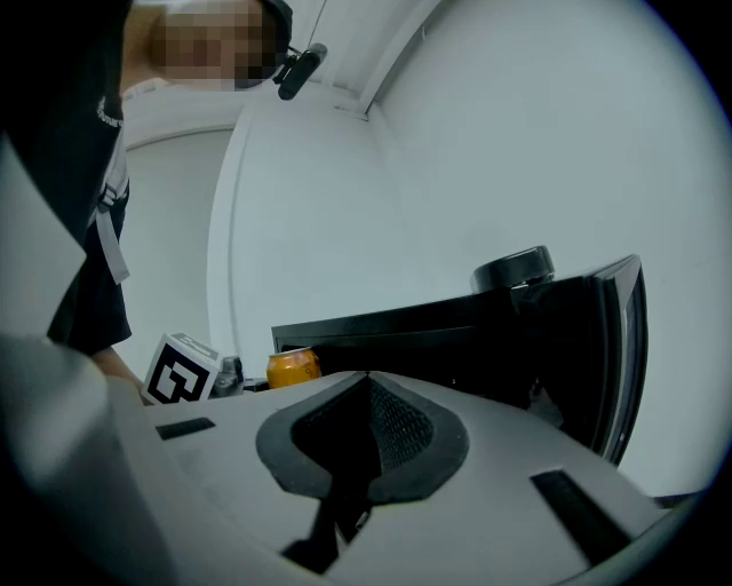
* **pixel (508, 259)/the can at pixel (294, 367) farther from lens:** the can at pixel (294, 367)
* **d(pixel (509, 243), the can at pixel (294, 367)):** 0.803 m
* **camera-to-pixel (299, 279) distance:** 0.720 m
